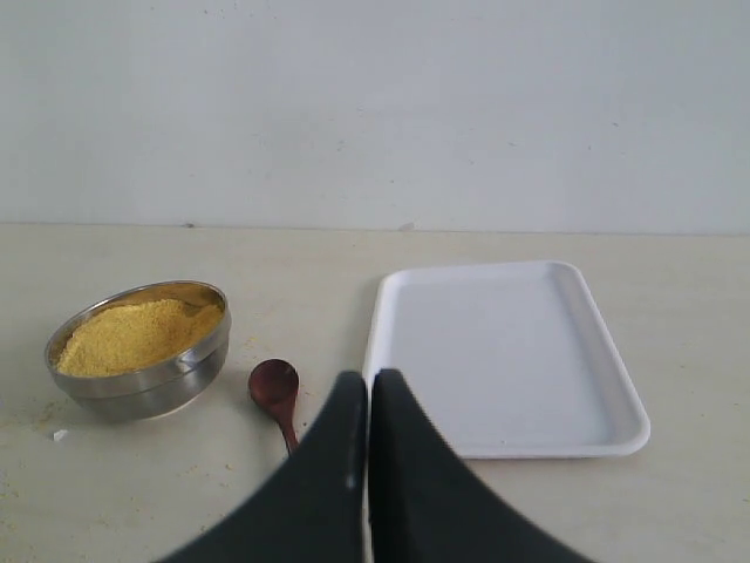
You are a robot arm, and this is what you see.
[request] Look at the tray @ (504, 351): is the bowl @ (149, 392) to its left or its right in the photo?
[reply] left
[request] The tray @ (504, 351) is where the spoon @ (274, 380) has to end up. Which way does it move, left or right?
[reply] right
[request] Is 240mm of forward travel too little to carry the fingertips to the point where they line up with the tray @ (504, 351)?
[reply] yes
